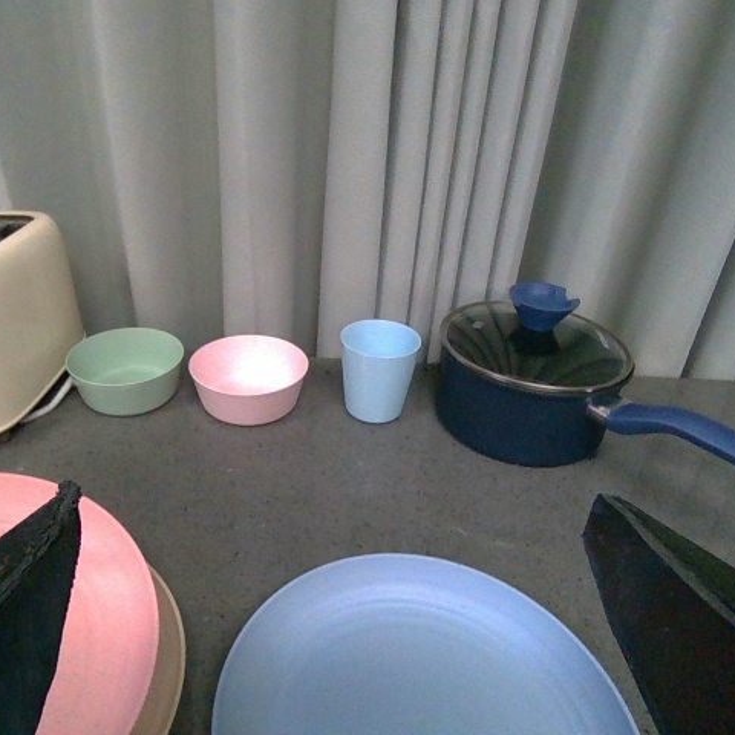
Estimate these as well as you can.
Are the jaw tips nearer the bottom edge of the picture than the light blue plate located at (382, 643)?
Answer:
no
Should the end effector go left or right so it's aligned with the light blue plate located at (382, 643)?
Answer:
right
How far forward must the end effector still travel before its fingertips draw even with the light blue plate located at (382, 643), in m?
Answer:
0.171
